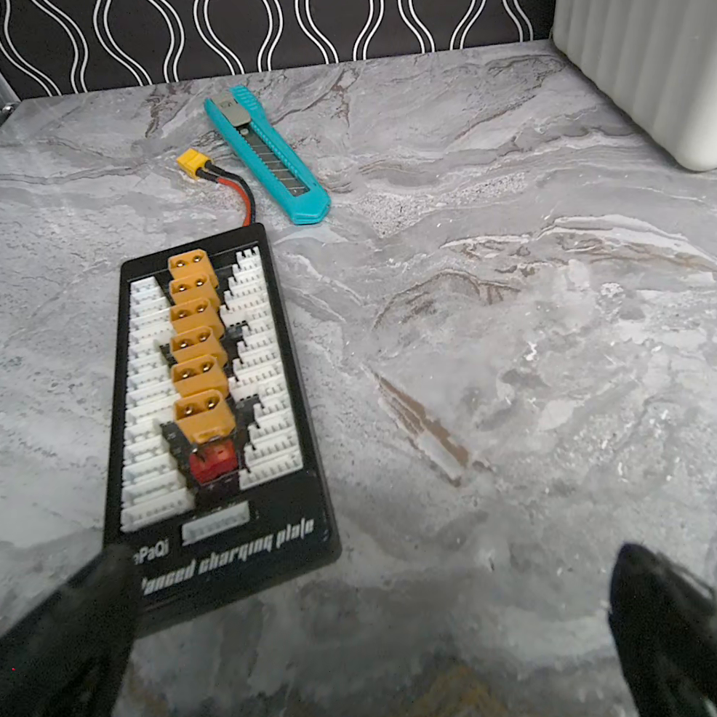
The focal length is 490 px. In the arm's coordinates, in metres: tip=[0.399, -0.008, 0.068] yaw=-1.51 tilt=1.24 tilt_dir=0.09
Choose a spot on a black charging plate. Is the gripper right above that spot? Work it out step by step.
Black charging plate: at (211, 374)
Spot straight below the gripper: (396, 649)
Error right in the picture ≈ -0.061 m
Error up in the picture ≈ 0.073 m
Picture right, in the arm's axes = (cos(yaw), sin(yaw)) = (cos(-1.51), sin(-1.51)) = (0.061, -0.998)
Picture up, in the arm's axes = (-sin(yaw), cos(yaw)) = (0.998, 0.061)
Move = error right × picture right + error up × picture up = -0.061 × (0.061, -0.998) + 0.073 × (0.998, 0.061) = (0.069, 0.065) m
Goal = tip + move = (0.399, -0.008) + (0.069, 0.065) = (0.468, 0.057) m
Distance to move = √(0.069² + 0.065²) = 0.095 m
Lined up (within 0.02 m)? 0.095 ≥ 0.02, so no
